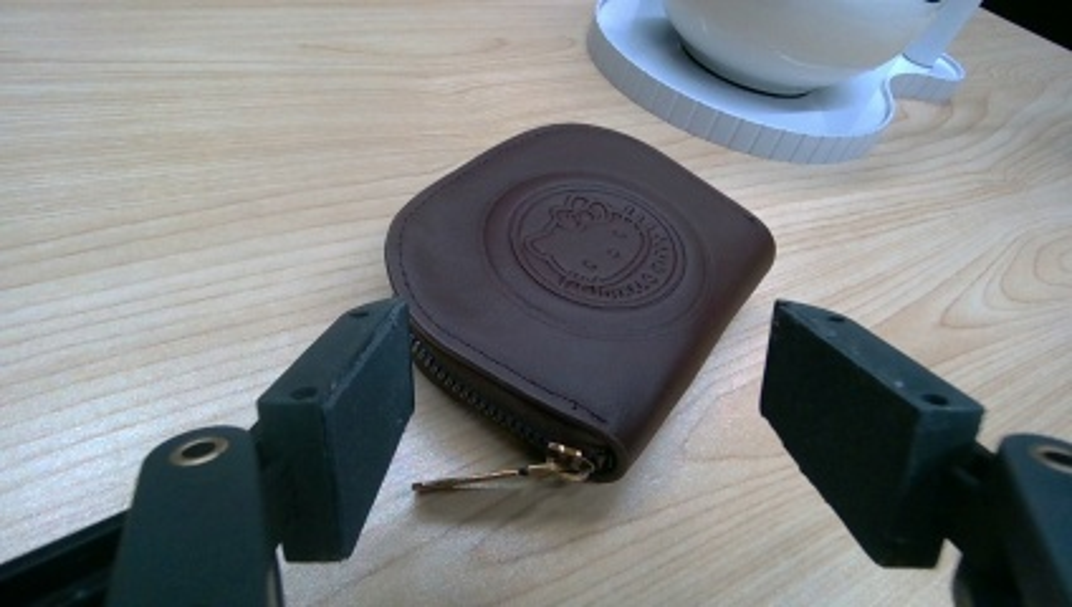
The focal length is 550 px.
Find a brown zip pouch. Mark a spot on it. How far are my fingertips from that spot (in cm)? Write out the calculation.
Where the fingertips would meet: at (583, 340), depth ~ 11.4 cm
Brown zip pouch: at (577, 264), depth ~ 14.5 cm
Forward = object depth - fingertip depth = 14.5 - 11.4 = 3.1 cm
Right of the fingertips ~ 0.1 cm
Down from the fingertips ~ -1.8 cm
Distance = sqrt(forward**2 + right**2 + down**2) = sqrt(3.1**2 + 0.1**2 + (-1.8)**2) = 3.6 cm
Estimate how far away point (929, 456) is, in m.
0.07
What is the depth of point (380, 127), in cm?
21.1
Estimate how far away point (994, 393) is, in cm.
18.3
